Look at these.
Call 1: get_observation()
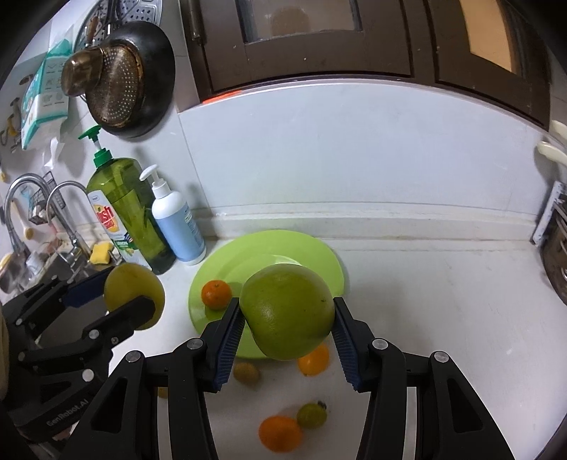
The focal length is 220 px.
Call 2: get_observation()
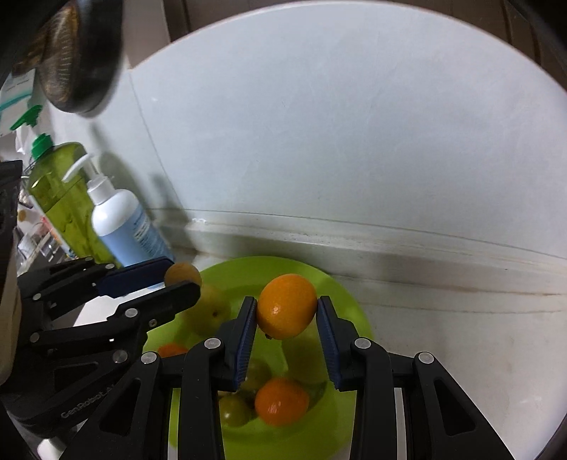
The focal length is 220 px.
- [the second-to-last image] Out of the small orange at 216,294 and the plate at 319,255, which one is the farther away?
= plate
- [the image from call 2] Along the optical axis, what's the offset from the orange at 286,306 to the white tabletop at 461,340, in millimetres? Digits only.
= 45
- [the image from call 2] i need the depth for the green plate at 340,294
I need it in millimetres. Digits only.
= 193
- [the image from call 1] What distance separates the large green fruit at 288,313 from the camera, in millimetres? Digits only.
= 90
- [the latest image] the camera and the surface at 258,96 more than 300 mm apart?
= No.
